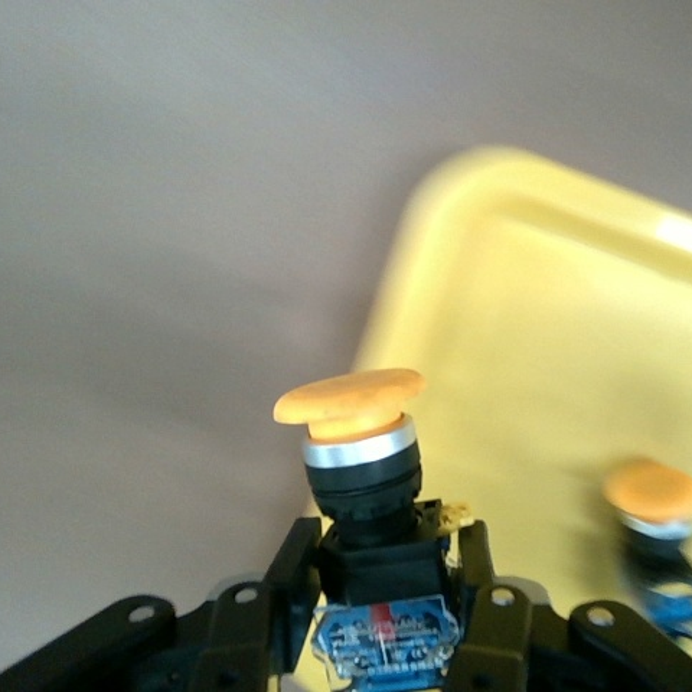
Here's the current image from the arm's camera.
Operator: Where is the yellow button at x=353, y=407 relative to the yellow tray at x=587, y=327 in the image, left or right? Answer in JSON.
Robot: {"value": "left"}
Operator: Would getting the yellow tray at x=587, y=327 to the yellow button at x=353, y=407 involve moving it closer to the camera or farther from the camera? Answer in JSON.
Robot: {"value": "closer"}
